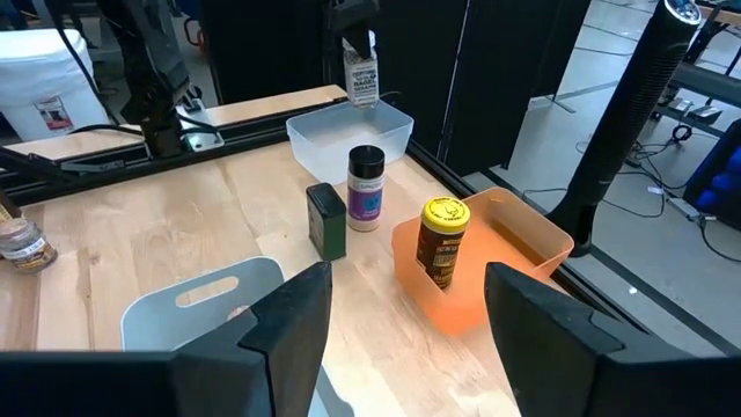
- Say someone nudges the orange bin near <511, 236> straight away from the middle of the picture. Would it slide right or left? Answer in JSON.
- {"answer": "right"}
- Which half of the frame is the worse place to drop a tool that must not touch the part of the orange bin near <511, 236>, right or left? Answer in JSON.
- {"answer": "right"}
